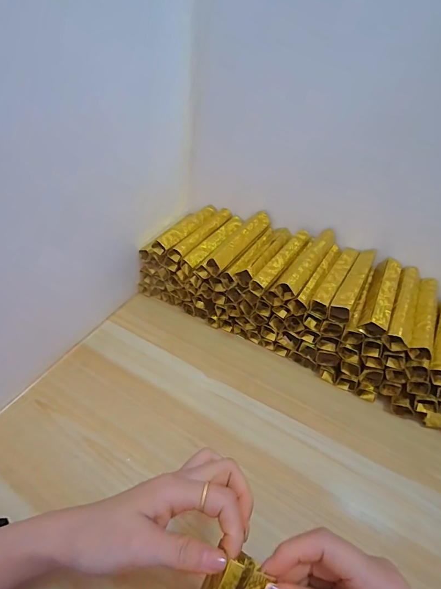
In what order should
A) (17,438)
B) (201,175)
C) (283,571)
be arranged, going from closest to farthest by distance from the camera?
(283,571) → (17,438) → (201,175)

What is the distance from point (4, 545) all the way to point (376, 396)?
1.256 feet

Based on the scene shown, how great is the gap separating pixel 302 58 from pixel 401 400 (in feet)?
1.64

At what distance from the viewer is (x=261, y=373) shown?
427 millimetres

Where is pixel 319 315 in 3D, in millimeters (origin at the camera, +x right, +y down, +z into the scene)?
(113, 25, 382)

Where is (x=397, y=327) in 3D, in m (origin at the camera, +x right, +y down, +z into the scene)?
(0.185, 0.035, 0.350)

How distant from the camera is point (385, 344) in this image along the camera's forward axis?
359 mm

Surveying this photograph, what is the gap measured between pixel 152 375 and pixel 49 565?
0.23 metres

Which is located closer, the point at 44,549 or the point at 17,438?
the point at 44,549

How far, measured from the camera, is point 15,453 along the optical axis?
0.34 m

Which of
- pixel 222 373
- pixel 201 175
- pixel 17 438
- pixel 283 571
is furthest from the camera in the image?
pixel 201 175

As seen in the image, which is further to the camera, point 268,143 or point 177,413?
point 268,143

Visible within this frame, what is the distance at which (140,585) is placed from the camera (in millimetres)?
259

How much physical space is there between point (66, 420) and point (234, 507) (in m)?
0.25

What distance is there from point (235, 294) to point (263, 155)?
24.8cm

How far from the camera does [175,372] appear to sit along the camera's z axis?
16.65 inches

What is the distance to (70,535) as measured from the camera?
200mm

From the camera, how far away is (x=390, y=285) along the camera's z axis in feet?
1.29

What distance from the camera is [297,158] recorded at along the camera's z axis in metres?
0.55

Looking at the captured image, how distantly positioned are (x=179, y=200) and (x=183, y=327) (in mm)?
200

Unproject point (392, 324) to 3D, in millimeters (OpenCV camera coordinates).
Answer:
(183, 32, 354)

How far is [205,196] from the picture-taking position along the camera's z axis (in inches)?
20.92

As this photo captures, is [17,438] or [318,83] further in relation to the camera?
[318,83]
